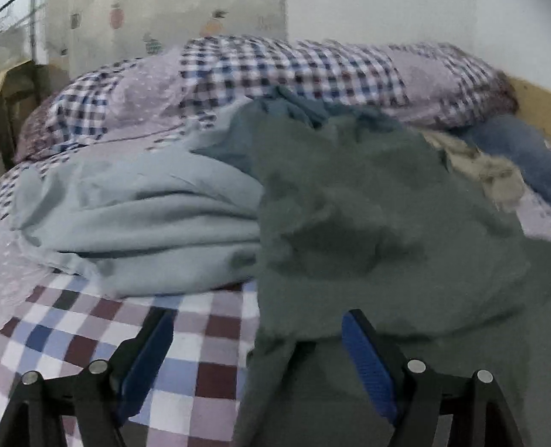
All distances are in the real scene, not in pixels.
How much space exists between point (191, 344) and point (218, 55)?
0.752 m

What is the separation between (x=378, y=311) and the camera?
0.169m

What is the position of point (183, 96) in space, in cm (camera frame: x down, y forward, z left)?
(-33.5, 59.6, 23.1)

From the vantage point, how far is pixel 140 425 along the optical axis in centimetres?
10.0

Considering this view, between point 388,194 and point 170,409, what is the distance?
263mm

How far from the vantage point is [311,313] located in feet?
0.541

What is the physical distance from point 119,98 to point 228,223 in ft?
2.070

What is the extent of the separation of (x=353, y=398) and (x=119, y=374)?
0.396ft

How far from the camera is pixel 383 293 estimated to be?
0.601ft

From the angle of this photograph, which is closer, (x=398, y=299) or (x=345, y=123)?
(x=398, y=299)

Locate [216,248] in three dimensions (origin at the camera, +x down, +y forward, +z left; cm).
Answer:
(2.1, 21.3, 4.9)

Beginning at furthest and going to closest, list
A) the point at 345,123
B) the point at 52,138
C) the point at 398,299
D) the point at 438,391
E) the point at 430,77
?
the point at 430,77 > the point at 52,138 > the point at 345,123 > the point at 398,299 > the point at 438,391

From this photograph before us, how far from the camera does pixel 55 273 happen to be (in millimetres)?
197

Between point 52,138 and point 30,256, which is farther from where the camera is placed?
point 52,138

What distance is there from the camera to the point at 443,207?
0.262m

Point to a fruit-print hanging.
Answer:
(158, 0)

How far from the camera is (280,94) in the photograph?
1.199ft

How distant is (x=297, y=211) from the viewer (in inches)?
7.92
